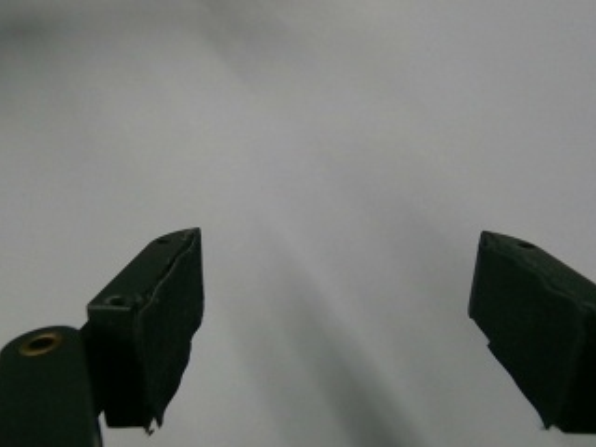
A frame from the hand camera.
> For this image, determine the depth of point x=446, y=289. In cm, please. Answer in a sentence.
Point x=446, y=289 lies at roughly 17.4 centimeters from the camera.
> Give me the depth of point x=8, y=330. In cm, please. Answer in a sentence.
The range from the camera to point x=8, y=330 is 18.5 centimeters.
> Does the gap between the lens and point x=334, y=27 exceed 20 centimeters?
yes
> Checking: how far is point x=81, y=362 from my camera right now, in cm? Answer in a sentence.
The camera is separated from point x=81, y=362 by 6.1 centimeters.
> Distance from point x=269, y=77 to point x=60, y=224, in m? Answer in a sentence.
Point x=60, y=224 and point x=269, y=77 sit about 0.149 meters from each other.
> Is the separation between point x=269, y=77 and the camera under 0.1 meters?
no
